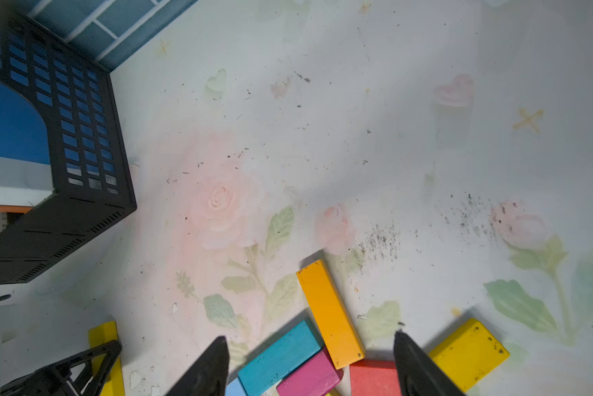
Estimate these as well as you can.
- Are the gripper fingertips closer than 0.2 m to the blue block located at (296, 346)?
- yes
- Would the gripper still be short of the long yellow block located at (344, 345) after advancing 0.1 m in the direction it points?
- no
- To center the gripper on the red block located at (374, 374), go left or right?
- Right, that's it.
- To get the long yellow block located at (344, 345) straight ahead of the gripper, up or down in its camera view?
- Direction: down.
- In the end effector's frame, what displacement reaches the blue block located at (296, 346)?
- It's 0.008 m to the left, 0.124 m down and 0.084 m forward in the gripper's frame.
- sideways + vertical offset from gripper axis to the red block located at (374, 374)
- The sideways and vertical offset from the gripper's axis to the red block located at (374, 374) is 0.061 m to the right and 0.123 m down.
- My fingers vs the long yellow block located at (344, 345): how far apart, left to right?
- Around 0.036 m to the right.
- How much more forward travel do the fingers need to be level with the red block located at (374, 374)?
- Still 0.059 m.
